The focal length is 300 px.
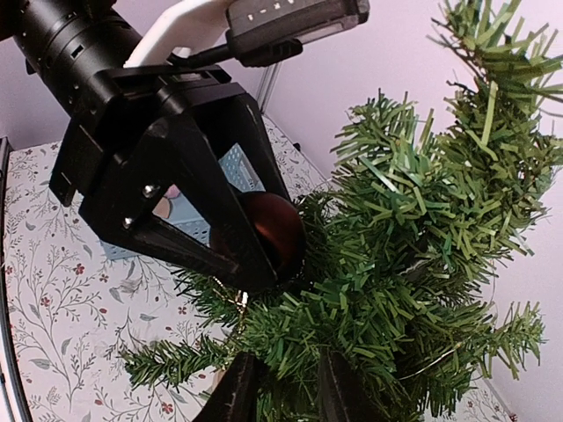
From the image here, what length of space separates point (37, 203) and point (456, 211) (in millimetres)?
610

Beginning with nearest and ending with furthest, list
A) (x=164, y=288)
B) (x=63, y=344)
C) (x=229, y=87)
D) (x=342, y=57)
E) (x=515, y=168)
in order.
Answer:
(x=515, y=168) → (x=229, y=87) → (x=63, y=344) → (x=164, y=288) → (x=342, y=57)

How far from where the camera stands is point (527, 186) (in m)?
0.080

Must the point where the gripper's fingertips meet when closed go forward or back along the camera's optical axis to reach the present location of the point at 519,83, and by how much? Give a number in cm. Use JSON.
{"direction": "back", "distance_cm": 2.4}

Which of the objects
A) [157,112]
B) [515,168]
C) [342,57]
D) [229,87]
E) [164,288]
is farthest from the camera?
[342,57]

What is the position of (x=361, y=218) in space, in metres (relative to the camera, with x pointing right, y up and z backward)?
(0.032, -0.004, -0.121)

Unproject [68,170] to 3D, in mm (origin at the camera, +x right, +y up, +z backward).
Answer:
(-82, 15, -94)

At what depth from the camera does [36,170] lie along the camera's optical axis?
0.464m

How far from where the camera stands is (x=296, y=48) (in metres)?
0.111

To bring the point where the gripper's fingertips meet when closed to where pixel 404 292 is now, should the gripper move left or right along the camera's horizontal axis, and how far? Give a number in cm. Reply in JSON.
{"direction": "right", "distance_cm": 4.7}

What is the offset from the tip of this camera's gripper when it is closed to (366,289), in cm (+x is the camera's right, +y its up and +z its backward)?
(3.2, 2.1, -1.9)

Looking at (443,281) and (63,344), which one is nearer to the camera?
(443,281)

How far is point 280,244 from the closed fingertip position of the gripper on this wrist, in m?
0.051

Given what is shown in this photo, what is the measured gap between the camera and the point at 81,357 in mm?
303

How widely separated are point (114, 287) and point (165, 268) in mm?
88

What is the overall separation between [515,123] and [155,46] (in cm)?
12.8

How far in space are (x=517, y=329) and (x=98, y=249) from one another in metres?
0.519

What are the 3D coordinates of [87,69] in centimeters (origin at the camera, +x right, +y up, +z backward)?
(-8.3, 6.0, -9.9)

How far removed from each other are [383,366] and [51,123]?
77.0 cm

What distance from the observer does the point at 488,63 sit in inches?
2.92

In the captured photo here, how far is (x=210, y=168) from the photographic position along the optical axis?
0.101 m

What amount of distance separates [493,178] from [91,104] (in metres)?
0.136

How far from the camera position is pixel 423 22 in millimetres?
456

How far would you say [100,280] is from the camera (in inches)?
15.23

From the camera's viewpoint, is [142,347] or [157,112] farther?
[142,347]

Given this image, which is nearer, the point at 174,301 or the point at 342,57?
the point at 174,301

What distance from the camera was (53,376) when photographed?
0.878 feet
